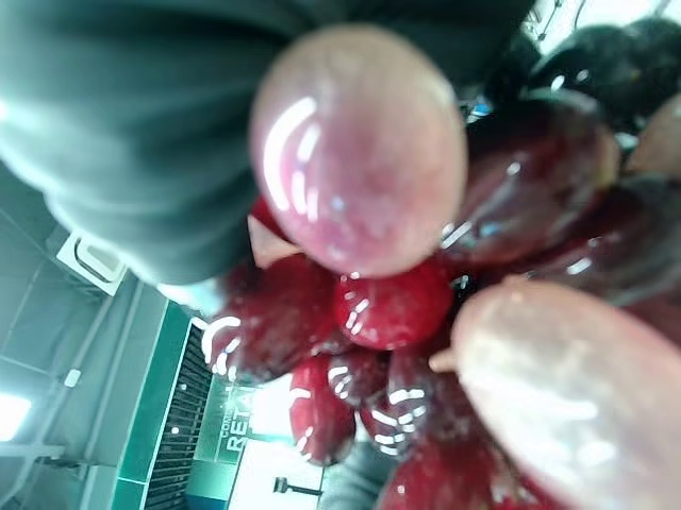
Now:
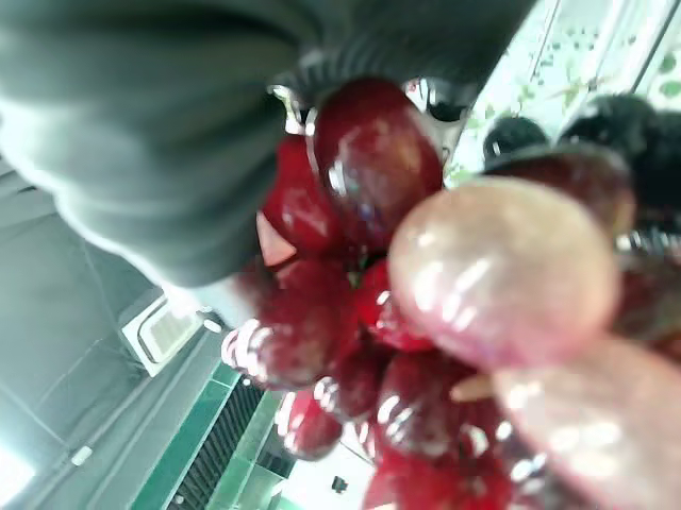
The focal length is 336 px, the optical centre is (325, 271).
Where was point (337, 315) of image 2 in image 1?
moved
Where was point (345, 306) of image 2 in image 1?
moved
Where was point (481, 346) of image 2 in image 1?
moved
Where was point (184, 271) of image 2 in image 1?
moved
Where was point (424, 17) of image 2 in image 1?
moved
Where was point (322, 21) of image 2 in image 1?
on the gripper
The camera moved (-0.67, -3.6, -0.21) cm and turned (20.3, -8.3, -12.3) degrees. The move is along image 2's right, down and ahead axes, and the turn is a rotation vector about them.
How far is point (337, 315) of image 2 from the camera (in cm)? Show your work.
In image 1: it moved, so can't triangulate
Depth ≈ 9.3 cm
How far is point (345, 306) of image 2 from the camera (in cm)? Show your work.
In image 1: it moved, so can't triangulate
Depth ≈ 9.5 cm
